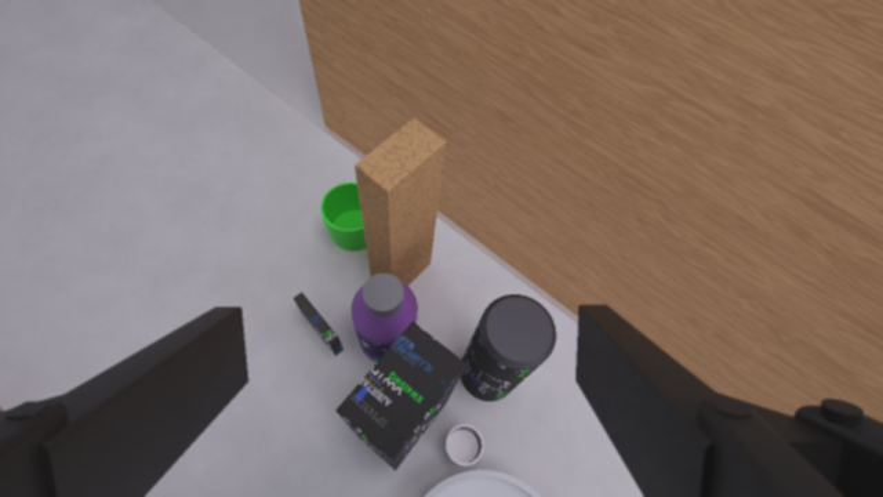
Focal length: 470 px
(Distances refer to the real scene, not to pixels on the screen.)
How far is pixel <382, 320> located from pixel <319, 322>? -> 7.9 cm.
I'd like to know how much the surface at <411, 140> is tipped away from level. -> 0°.
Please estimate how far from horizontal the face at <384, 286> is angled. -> 0°.
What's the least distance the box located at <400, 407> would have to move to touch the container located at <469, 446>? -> 1.7 cm.
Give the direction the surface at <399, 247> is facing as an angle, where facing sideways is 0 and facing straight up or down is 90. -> 0°.
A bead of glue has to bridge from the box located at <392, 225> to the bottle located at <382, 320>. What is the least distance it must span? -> 0.8 cm.
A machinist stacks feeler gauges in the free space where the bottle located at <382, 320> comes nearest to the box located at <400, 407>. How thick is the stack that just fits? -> 1.3 cm.
